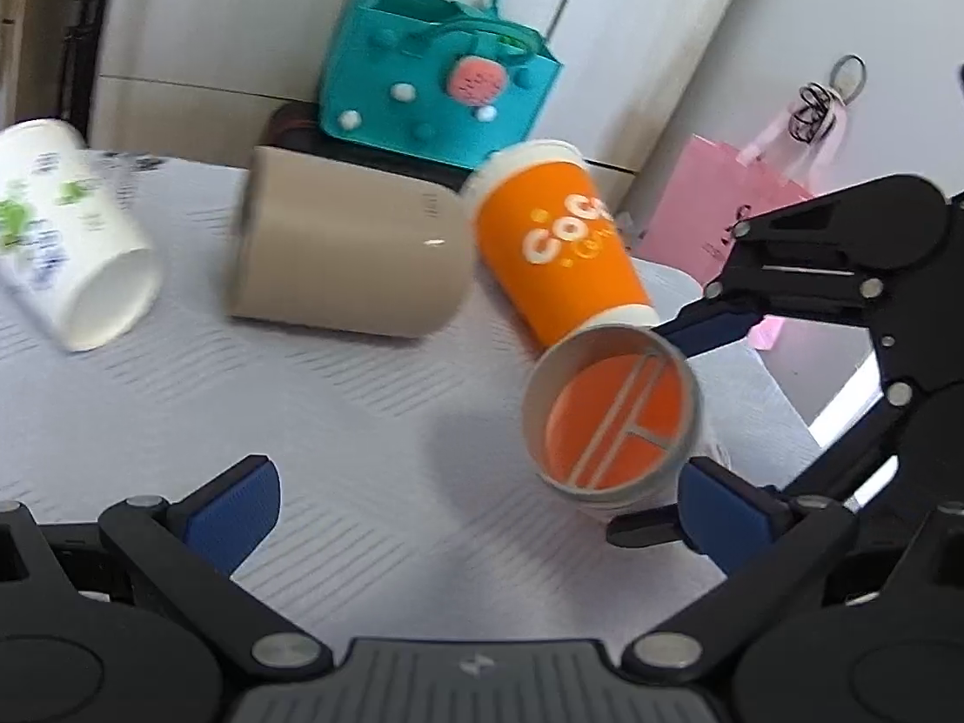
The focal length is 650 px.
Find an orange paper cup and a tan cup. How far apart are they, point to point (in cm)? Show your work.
Orange paper cup: pixel (544, 227), depth ≈ 34.6 cm
Tan cup: pixel (341, 246), depth ≈ 26.1 cm
Difference across the image ≈ 9.4 cm
Depth difference = 34.6 - 26.1 = 8.5 cm
Straight-line distance = √(difference across the image² + depth difference²) = √(9.4² + 8.5²) = 12.7 cm
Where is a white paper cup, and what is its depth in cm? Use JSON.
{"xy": [36, 207], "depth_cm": 20.2}
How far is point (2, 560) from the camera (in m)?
0.070
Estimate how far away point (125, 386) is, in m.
0.227
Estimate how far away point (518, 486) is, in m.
0.274
